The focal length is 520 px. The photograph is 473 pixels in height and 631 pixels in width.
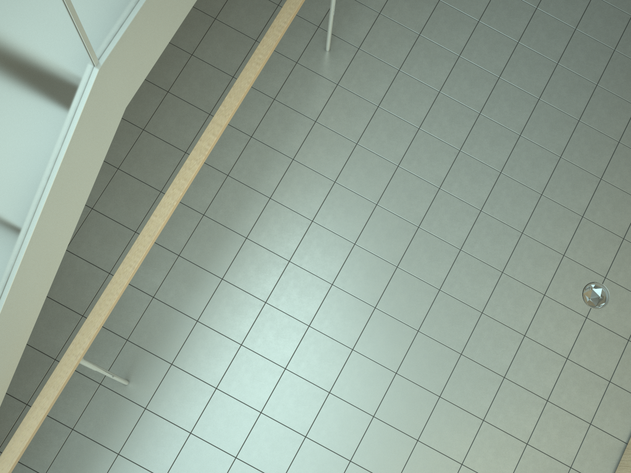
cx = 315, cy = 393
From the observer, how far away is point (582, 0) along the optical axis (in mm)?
3855

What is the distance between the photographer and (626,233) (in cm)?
364

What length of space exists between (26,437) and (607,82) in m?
4.43

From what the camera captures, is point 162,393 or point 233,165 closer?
point 162,393

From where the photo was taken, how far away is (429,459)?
3.36m

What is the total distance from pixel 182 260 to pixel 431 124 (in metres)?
1.97

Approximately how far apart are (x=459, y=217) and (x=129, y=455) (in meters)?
2.69

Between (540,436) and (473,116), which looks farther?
(473,116)

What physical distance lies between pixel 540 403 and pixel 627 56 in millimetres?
2676

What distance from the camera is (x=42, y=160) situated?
179cm

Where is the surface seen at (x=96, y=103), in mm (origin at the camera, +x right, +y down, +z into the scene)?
(-783, -1035, 1871)

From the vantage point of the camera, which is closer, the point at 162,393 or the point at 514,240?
the point at 162,393

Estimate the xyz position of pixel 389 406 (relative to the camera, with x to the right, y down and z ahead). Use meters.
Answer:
(0.48, 0.08, 3.38)

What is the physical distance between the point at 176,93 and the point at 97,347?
1.82 metres

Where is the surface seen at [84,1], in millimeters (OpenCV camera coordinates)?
(-711, -1207, 1613)

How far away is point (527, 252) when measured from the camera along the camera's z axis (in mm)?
3578

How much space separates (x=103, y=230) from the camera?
11.2 ft

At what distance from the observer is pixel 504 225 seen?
3591 mm

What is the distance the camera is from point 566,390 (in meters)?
3.47

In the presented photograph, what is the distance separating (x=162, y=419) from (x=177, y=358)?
1.30 feet

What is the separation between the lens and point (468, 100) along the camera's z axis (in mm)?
3695
